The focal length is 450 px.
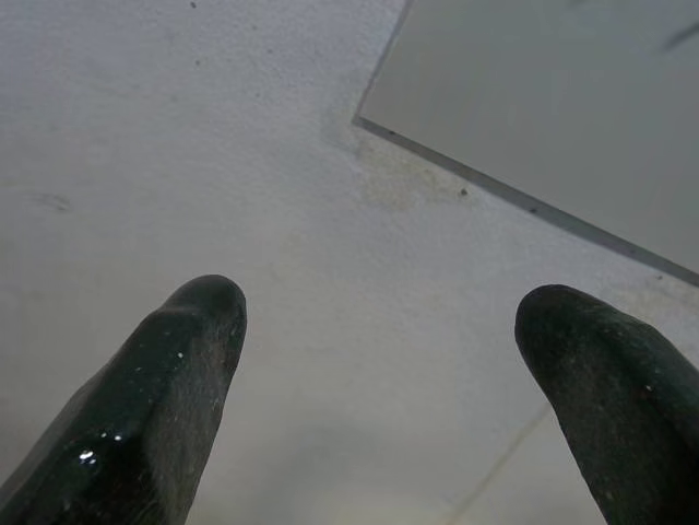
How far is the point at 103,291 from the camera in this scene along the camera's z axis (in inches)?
14.36

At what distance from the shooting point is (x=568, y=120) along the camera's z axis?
0.843ft

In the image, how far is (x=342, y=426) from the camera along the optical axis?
416 mm

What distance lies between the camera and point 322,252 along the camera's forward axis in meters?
0.324

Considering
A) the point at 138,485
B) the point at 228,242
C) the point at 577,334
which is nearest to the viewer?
the point at 138,485

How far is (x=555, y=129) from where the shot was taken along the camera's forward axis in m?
0.260

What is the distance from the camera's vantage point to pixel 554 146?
265 mm

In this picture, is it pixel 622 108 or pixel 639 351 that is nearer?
pixel 639 351

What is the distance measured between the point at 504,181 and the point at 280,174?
5.36 inches

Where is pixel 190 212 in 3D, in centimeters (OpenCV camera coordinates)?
(-10.9, -3.3, 31.9)

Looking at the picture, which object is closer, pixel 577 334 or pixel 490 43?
pixel 577 334

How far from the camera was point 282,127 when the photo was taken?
28.1cm

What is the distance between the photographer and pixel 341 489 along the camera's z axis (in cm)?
46.3

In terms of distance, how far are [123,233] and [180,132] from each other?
9.2 cm

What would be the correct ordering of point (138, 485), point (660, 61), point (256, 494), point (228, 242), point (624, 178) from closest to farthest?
point (138, 485) → point (660, 61) → point (624, 178) → point (228, 242) → point (256, 494)

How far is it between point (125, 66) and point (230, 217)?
0.344 feet

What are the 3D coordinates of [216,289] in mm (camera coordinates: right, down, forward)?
(-27, 5, 94)

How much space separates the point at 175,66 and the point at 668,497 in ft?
0.942

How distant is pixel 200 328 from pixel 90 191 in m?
0.293

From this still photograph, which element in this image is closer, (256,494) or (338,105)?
(338,105)

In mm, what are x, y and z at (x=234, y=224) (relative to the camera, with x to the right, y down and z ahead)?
(-80, -25, 321)

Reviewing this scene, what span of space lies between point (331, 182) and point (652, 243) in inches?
7.86

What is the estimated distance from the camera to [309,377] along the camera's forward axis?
0.389m
